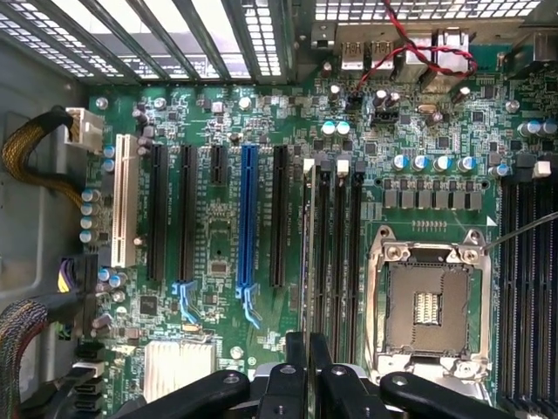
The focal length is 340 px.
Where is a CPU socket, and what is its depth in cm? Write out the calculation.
Pixel: (427, 305)
Opposite edges: (366, 310), (489, 315)
Span in pixels = √((489 − 366)² + (315 − 310)²) = 123 px
Physical span ≈ 7.7 cm
Distance = focal length × physical span / span in pixels = 340 × 7.7 / 123 = 21.3 cm
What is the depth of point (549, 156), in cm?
21.1
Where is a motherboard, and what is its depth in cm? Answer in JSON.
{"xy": [219, 263], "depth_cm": 22.9}
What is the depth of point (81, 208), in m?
0.227
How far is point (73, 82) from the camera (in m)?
0.229
